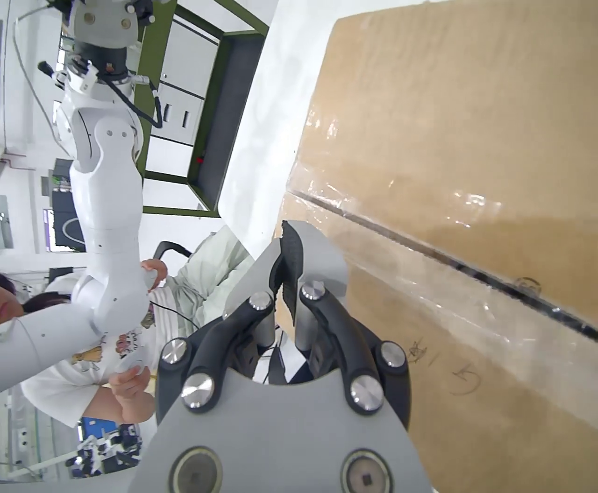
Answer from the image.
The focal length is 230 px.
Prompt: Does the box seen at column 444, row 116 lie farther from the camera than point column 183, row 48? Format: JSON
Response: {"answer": false}

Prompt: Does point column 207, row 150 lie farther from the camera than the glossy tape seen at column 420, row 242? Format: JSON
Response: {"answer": true}

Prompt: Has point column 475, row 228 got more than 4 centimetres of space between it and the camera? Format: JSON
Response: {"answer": true}

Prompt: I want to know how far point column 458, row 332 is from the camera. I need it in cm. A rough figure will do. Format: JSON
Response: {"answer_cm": 10}

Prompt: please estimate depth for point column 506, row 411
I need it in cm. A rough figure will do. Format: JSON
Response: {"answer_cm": 9}

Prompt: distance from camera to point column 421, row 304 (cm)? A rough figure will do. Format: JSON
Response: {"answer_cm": 12}

